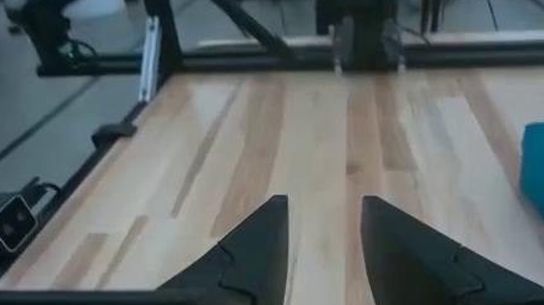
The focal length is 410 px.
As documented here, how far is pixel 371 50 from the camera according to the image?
67.8 cm

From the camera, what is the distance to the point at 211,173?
0.493 meters

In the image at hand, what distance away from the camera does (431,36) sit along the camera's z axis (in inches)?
30.47

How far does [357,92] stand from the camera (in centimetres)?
63.1

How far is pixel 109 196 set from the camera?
1.558ft

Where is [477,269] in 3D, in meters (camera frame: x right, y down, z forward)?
(0.034, 0.019, 0.065)

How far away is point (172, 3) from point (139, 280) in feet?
1.765

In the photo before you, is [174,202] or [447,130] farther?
[447,130]

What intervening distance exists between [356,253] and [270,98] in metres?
0.334

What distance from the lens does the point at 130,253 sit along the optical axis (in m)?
0.399

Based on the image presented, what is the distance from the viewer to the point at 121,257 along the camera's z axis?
0.397 m

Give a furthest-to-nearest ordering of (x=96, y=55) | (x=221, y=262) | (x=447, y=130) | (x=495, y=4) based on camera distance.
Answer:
(x=495, y=4) → (x=96, y=55) → (x=447, y=130) → (x=221, y=262)

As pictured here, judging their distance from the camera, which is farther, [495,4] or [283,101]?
[495,4]

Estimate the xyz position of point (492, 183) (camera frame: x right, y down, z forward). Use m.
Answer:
(0.240, 0.034, 0.430)

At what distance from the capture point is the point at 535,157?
0.379 meters

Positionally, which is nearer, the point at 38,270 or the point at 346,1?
the point at 38,270

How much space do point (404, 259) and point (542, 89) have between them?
64.8 cm

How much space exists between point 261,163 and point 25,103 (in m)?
2.791

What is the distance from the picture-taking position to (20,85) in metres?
3.013

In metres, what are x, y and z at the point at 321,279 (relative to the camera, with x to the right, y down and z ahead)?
(0.043, 0.110, 0.352)

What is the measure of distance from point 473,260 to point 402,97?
1.875 feet

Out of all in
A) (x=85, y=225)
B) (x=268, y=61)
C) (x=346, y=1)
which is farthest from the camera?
(x=268, y=61)

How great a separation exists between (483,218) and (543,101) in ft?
0.930
